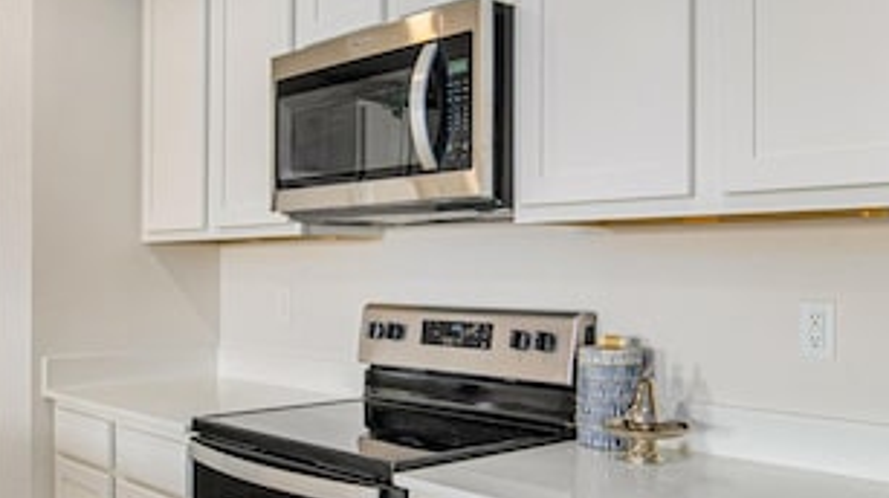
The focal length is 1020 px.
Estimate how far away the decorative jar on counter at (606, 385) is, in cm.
205.9
